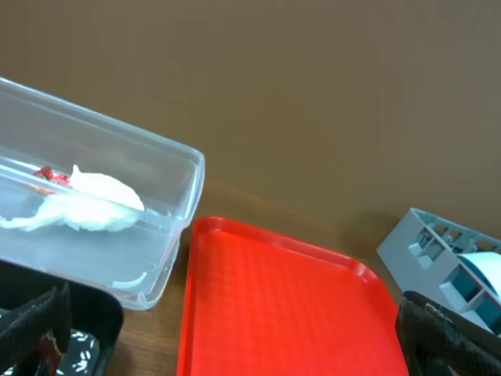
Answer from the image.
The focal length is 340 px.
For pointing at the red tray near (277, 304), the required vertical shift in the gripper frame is down.
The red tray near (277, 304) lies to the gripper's right.
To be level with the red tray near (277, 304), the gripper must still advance 22.5 cm.
